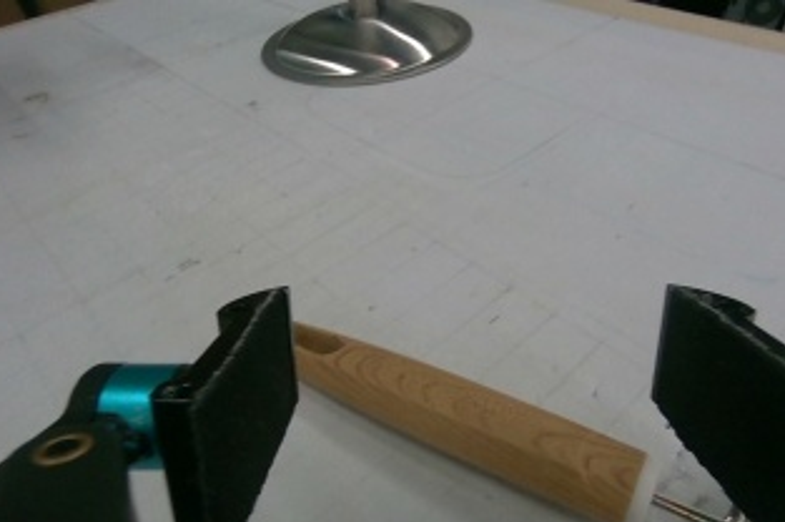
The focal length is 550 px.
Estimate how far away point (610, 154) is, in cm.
25.4
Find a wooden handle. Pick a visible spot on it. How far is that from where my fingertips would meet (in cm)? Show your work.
Where the fingertips would meet: at (461, 332), depth ~ 11.2 cm
Wooden handle: at (560, 460), depth ~ 12.8 cm
Ahead = object depth - fingertip depth = 12.8 - 11.2 = 1.6 cm
Right of the fingertips ~ 2.5 cm
Down from the fingertips ~ 3.1 cm
Straight-line distance = sqrt(ahead**2 + right**2 + down**2) = sqrt(1.6**2 + 2.5**2 + 3.1**2) = 4.3 cm
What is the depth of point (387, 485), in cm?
14.7
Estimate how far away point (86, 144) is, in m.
0.305
